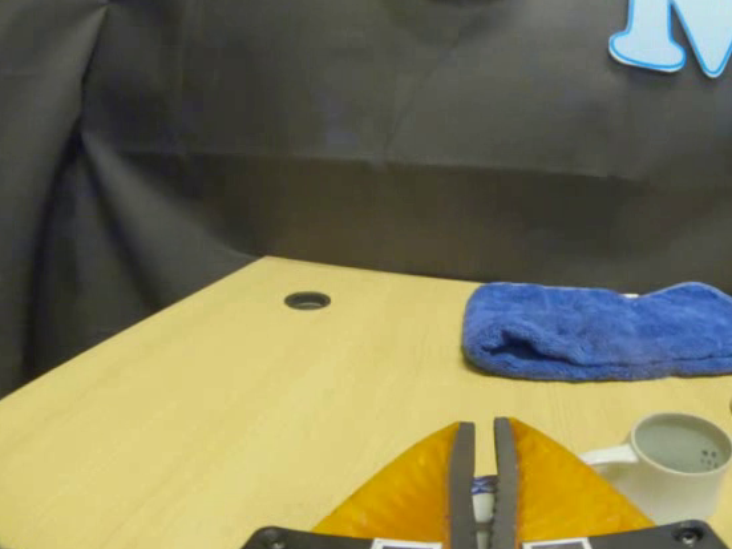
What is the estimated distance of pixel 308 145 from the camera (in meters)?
0.600

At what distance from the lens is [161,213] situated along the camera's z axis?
674mm

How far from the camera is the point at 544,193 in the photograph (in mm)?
553

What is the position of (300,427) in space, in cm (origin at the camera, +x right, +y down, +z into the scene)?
(-5.5, 13.0, 30.2)

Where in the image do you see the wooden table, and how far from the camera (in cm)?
(201,415), 30.5 cm

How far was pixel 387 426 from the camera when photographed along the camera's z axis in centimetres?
30.8

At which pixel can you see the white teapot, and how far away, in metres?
(679, 461), 0.175 metres

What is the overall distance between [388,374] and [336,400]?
0.213 feet

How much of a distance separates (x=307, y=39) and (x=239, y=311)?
437mm

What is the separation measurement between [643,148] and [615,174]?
6.5 cm

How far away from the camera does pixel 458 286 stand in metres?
0.618

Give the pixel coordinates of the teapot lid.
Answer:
[480,501]

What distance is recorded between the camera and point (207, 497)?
0.221m

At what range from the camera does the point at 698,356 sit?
328 mm

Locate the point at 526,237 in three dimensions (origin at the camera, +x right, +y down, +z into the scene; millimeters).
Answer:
(233, -61, 584)

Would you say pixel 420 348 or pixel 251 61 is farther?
pixel 251 61

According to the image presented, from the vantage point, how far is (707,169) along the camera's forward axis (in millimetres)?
463

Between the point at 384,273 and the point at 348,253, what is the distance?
0.220ft

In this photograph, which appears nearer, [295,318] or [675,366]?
[675,366]

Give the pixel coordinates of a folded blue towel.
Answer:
(621, 331)
